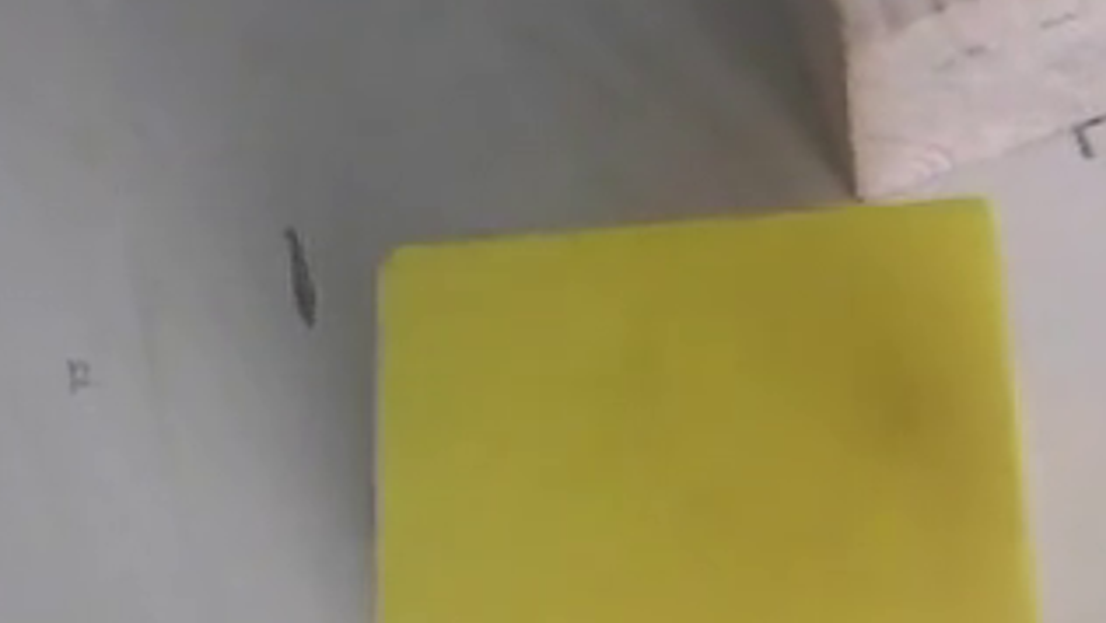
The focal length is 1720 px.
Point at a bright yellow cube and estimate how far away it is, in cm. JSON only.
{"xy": [708, 603], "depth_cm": 15.4}
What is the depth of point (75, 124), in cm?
24.8
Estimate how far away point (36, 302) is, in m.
0.240
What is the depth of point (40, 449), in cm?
23.4
